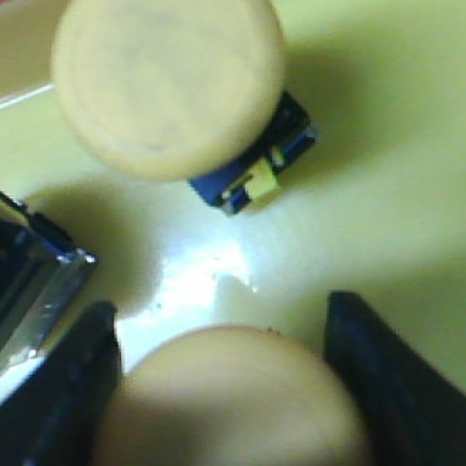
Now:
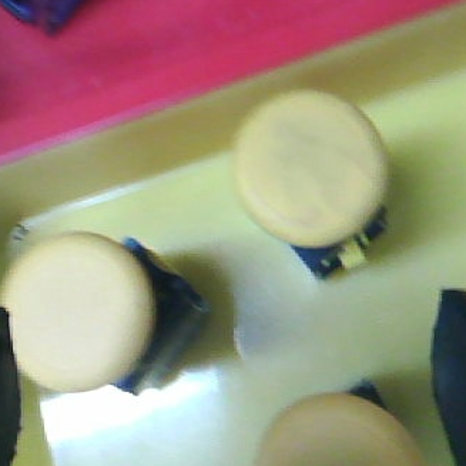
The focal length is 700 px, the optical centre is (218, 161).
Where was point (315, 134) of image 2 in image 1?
[168, 11]
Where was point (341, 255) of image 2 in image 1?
[247, 183]
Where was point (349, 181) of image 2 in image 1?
[220, 79]
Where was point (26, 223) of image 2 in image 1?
out of view
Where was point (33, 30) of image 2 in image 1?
out of view
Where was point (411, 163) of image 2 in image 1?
[350, 54]
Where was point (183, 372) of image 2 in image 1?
hidden
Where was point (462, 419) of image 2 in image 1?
on the gripper
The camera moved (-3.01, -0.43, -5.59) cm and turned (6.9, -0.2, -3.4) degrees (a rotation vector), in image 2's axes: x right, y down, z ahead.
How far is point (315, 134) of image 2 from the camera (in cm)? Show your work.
In image 1: (168, 11)
Lens distortion: small
With the camera's turn undone = (168, 11) rotated by (-6.9, 0.2, 3.4) degrees = (178, 95)
Parallax in x = 178 − 315 = -137 px
Pixels from centre = 178 − 218 = -40 px
Depth = (focal length × move right − pixels from centre × move ahead) / parallax = (700 × (-3.01) − (-40) × (-5.59)) / (-137) = (-2107 − 223.6) / (-137) = -2330.6 / (-137) = 17.0 cm
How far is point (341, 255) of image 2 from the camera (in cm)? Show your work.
In image 1: (247, 183)
Lens distortion: small
With the camera's turn undone = (247, 183) rotated by (-6.9, 0.2, 3.4) degrees = (246, 270)
Parallax in x = 246 − 341 = -95 px
Pixels from centre = 246 − 218 = 28 px
Depth = (focal length × move right − pixels from centre × move ahead) / parallax = (700 × (-3.01) − 28 × (-5.59)) / (-95) = (-2107 − (-156.52)) / (-95) = -1950.48 / (-95) = 20.5 cm
